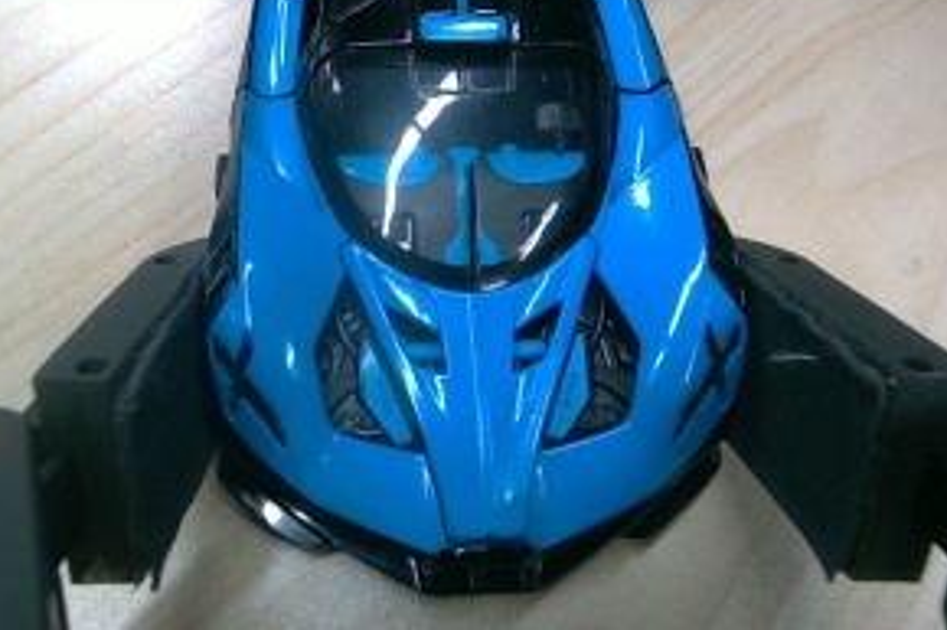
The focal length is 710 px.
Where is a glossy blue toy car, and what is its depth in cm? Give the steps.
Position in the image: (478, 318)
Edge pixels: (217, 218), (720, 218)
Apparent size = 720 - 217 = 503 px
Physical size: about 5.9 cm
Distance = focal length * physical size / apparent size = 710 * 5.9 / 503 = 8.3 cm
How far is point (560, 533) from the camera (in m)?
0.07
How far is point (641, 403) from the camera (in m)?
0.07
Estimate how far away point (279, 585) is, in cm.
9.2
